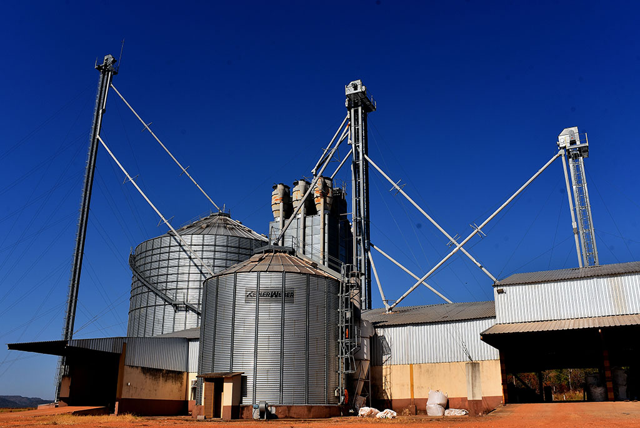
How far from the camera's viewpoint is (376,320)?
1891 inches

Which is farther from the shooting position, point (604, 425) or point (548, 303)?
point (548, 303)

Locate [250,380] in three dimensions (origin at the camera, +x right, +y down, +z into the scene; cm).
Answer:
(-444, 1067, 3781)

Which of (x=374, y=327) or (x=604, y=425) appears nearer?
(x=604, y=425)

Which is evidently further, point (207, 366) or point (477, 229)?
point (477, 229)

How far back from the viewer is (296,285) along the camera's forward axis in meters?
40.4

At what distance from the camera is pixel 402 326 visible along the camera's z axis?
4466 cm

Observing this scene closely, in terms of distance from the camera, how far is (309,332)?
131 ft

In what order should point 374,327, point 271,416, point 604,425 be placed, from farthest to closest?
point 374,327 → point 271,416 → point 604,425

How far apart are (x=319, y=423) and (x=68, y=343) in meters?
21.9

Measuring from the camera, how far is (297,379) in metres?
38.3

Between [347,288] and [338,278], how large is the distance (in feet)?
4.10

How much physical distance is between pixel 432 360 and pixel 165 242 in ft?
117

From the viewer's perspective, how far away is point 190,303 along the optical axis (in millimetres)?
62875

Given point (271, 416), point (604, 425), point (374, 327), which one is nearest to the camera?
point (604, 425)

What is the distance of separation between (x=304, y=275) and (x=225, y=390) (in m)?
9.15

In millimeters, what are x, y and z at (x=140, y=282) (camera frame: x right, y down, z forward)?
(-20419, 7777, 66812)

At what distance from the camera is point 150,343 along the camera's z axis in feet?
155

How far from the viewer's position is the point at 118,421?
34.1 meters

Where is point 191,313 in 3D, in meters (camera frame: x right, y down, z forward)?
(-13.63, 10.51, 62.38)

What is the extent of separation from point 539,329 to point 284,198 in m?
32.7

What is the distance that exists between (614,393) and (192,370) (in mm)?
31826

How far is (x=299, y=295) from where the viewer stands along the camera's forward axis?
40375 millimetres
